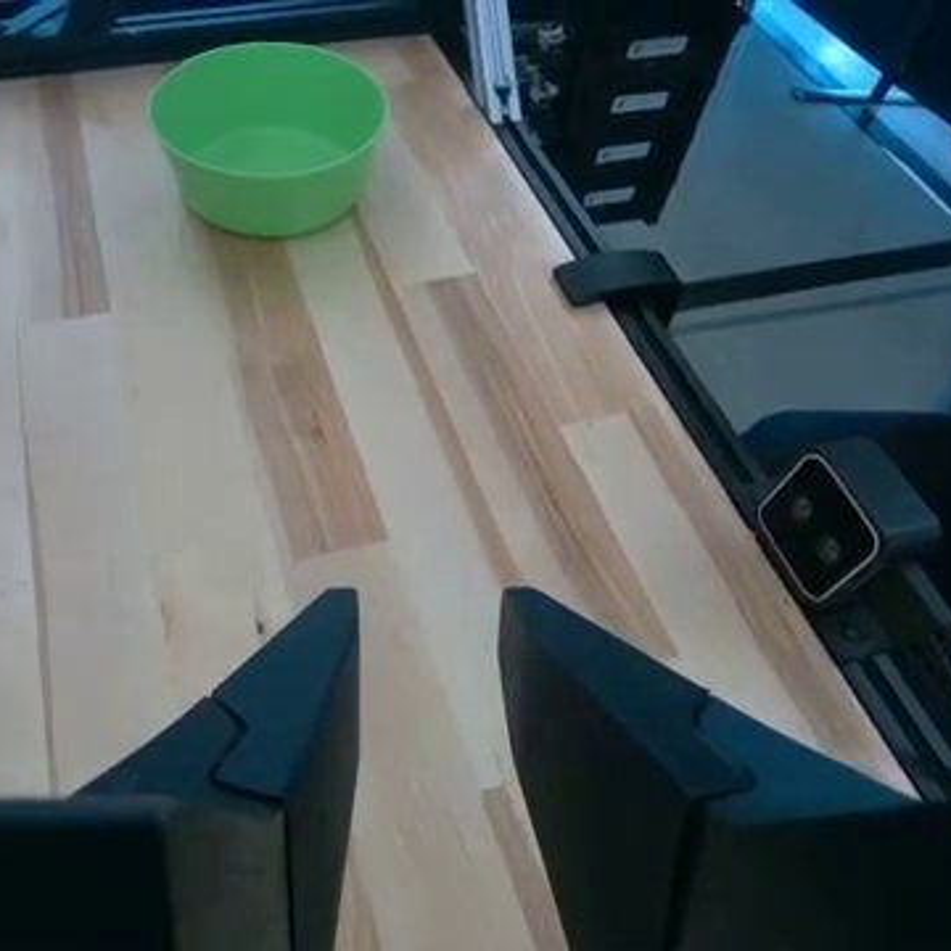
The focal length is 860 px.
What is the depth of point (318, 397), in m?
0.375
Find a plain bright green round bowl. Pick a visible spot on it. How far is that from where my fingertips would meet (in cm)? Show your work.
Where the fingertips would meet: pixel (436, 634), depth ≈ 11.0 cm
Plain bright green round bowl: pixel (265, 106), depth ≈ 47.2 cm
Forward = object depth − fingertip depth = 47.2 − 11.0 = 36.2 cm
Right of the fingertips ≈ -6.1 cm
Down from the fingertips ≈ -22.8 cm
Distance = √(forward² + right² + down²) = √(36.2² + (-6.1)² + (-22.8)²) = 43.2 cm
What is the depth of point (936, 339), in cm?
160.1
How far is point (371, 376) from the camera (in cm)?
38.3
